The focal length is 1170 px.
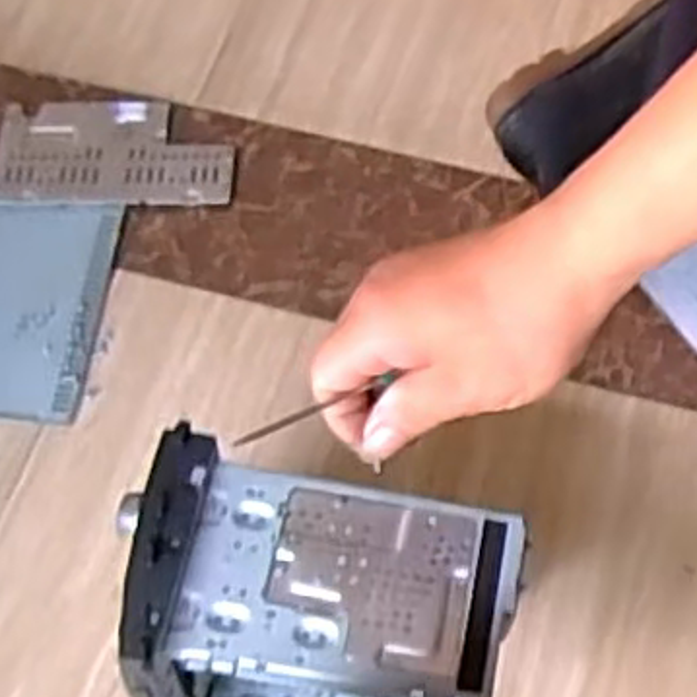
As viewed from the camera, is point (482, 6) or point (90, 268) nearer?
point (90, 268)

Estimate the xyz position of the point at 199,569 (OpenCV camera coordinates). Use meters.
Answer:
(-0.069, 0.104, 0.552)

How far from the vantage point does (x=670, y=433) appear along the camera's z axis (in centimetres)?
76.8

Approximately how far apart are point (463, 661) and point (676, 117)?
272 millimetres

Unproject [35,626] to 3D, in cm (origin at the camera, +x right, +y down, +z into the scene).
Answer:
(-19.6, 17.6, 75.2)

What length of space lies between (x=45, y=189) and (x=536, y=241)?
57.5cm

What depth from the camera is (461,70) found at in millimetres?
932

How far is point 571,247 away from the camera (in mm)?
402

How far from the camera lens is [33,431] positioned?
81.4cm

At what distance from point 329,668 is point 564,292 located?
0.22 metres

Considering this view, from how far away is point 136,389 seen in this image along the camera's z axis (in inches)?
32.41

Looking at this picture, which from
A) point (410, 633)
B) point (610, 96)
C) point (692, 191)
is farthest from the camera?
point (610, 96)

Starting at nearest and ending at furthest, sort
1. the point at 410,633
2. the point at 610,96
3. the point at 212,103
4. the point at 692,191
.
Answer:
the point at 692,191
the point at 410,633
the point at 610,96
the point at 212,103

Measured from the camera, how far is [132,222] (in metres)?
0.89

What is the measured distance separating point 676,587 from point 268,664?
1.013ft

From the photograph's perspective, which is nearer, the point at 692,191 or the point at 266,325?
the point at 692,191

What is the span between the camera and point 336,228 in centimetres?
87.0

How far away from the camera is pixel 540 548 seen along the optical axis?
2.396ft

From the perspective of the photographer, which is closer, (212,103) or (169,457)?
(169,457)

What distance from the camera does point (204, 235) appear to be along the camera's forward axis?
877mm

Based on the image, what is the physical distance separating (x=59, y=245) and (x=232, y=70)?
7.76 inches

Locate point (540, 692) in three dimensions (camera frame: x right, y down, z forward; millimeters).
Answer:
(117, 210, 697)

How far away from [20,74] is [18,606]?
0.43 meters
